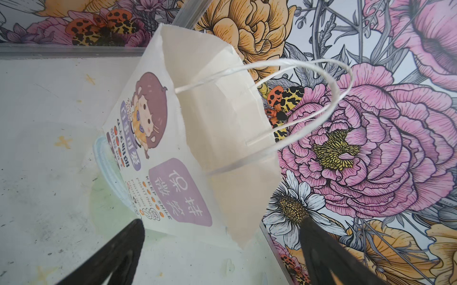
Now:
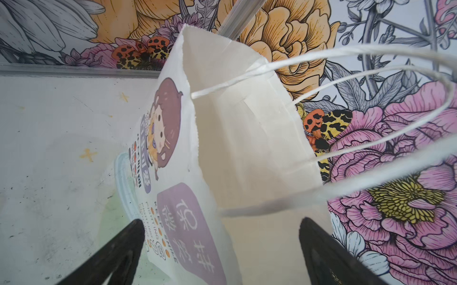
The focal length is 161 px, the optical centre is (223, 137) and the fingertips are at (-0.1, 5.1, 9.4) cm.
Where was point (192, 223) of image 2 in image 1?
[183, 186]
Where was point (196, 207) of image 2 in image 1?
[186, 174]
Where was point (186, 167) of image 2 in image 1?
[176, 146]
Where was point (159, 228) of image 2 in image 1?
[152, 197]
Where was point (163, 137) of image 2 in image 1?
[151, 123]
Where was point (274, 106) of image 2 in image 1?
[241, 88]
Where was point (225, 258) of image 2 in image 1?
[210, 204]
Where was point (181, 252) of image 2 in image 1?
[174, 209]
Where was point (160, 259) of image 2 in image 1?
[154, 222]
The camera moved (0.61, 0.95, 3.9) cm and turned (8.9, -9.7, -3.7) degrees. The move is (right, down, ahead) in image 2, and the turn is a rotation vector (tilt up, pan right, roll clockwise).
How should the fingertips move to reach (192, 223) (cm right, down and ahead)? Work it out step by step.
In image 1: (183, 186)
Lens distortion: small
Corrected for the turn = (183, 186) rotated by (-8.9, 9.7, 3.7) degrees = (206, 211)
Disparity in x = 206 − 192 = 14 px
Pixels from centre = 206 − 223 = -17 px
Depth = (focal length × move right − pixels from centre × move ahead) / disparity = (161 × 0.61 − (-17) × 3.9) / 14 = (98.21 − (-66.3)) / 14 = 164.51 / 14 = 11.8 cm
Right of the camera ≈ -2.2 cm
Down from the camera ≈ 6.0 cm
From the fingertips = (right, down, depth) − fingertips = (-2.2, 6.0, 11.8) − (-0.1, 5.1, 9.4) = (-2.1, 0.9, 2.4) cm
Is that point where the fingertips would close? no
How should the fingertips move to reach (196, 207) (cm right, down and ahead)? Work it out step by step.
In image 1: (186, 174)
Lens distortion: small
Corrected for the turn = (186, 174) rotated by (-8.9, 9.7, 3.7) degrees = (210, 199)
Disparity in x = 210 − 196 = 14 px
Pixels from centre = 210 − 223 = -13 px
Depth = (focal length × move right − pixels from centre × move ahead) / disparity = (161 × 0.61 − (-13) × 3.9) / 14 = (98.21 − (-50.7)) / 14 = 148.91 / 14 = 10.6 cm
Right of the camera ≈ -1.7 cm
Down from the camera ≈ 4.3 cm
From the fingertips = (right, down, depth) − fingertips = (-1.7, 4.3, 10.6) − (-0.1, 5.1, 9.4) = (-1.6, -0.8, 1.2) cm
Is that point where the fingertips would close? maybe
